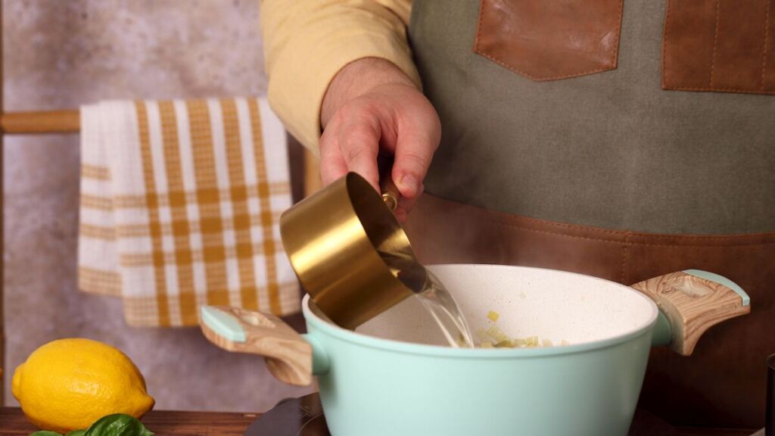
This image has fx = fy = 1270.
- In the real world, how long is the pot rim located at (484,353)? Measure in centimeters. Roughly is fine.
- around 19 centimeters
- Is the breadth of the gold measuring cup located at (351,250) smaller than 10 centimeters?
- yes
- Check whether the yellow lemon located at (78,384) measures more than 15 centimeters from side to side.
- no
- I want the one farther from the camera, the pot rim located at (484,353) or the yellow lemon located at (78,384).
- That's the yellow lemon.
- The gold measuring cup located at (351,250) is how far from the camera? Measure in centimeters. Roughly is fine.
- Roughly 79 centimeters from the viewpoint.
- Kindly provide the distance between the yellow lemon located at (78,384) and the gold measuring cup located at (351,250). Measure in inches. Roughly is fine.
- About 9 inches, straight-line.
